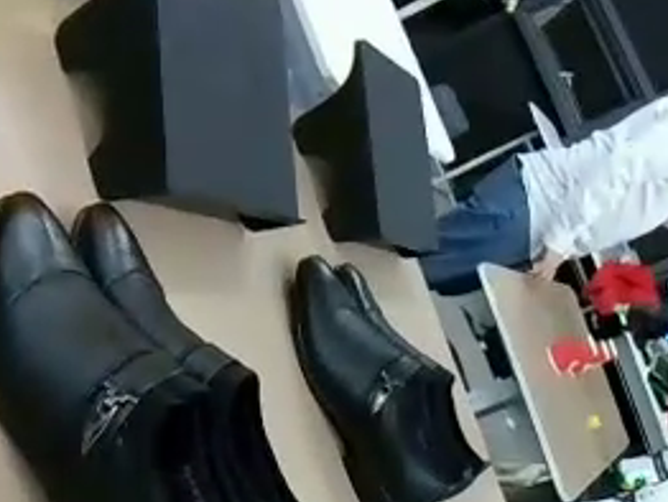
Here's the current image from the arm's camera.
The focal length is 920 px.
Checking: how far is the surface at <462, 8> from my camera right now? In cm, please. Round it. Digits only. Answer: 483
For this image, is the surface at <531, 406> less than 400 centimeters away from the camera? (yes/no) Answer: yes
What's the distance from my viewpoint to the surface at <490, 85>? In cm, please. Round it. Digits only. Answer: 477
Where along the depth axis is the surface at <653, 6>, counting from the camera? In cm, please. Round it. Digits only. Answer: 428
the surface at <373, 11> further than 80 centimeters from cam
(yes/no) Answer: yes
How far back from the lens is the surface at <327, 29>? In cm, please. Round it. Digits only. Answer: 143
